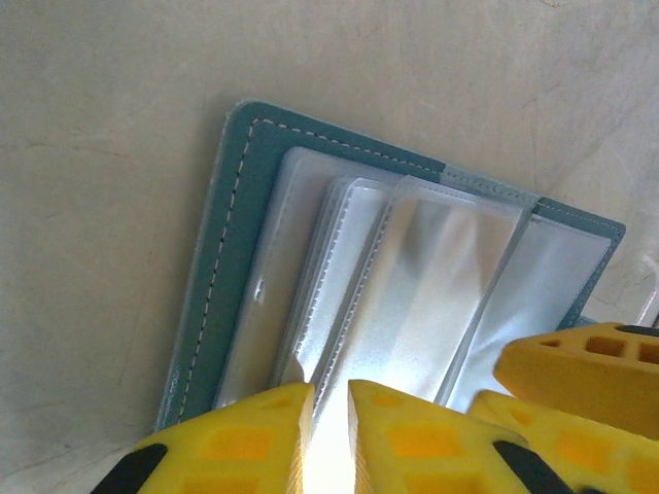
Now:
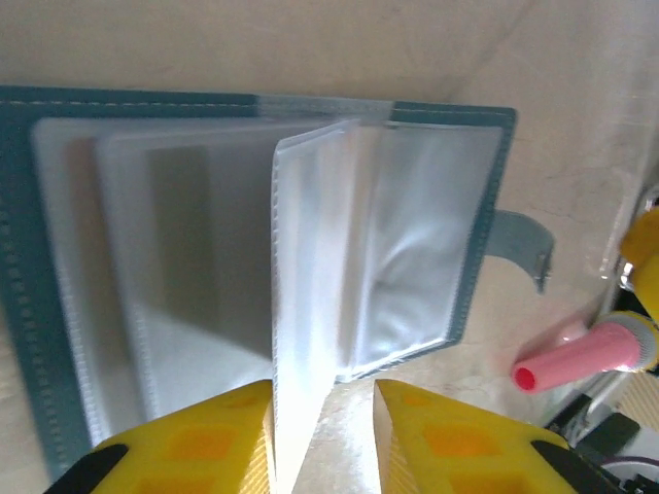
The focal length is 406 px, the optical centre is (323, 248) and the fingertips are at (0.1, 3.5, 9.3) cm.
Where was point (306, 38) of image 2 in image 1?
[462, 116]
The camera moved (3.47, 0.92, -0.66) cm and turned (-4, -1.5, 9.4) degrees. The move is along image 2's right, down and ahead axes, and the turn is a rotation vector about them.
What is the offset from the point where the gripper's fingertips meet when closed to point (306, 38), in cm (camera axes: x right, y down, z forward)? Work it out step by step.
Match in image 1: (462, 116)
Lens distortion: small
Without the rotation = (462, 116) rotated by (4, 1.5, -9.4) degrees = (451, 60)
Parallax in x = 451 − 306 = 145 px
Pixels from centre = 451 − 323 = 128 px
Depth = (focal length × move right − pixels from centre × move ahead) ÷ parallax = (406 × 3.47 − 128 × (-0.66)) ÷ 145 = (1408.82 − (-84.48)) ÷ 145 = 1493.3 ÷ 145 = 10.3 cm
Right of the camera = (x − centre x) × depth ÷ focal length = (306 − 323) × 10.3 ÷ 406 = -0.4 cm
Down from the camera = (y − centre y) × depth ÷ focal length = (38 − 248) × 10.3 ÷ 406 = -5.3 cm
Offset = (right, down, depth) − fingertips = (-0.4, -5.3, 10.3) − (0.1, 3.5, 9.3) = (-0.5, -8.8, 1.0) cm
Between the fingers? no
